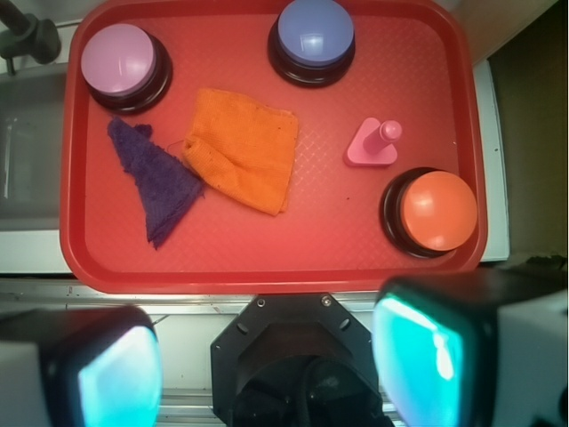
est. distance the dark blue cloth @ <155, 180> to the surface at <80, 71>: 13.9 centimetres
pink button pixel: <122, 60>
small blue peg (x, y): no small blue peg in view
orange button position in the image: <437, 211>
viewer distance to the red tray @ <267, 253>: 28.7 centimetres
